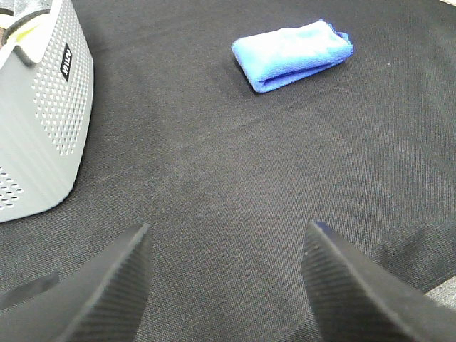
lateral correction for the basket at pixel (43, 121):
left
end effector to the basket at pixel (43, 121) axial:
26.6 cm
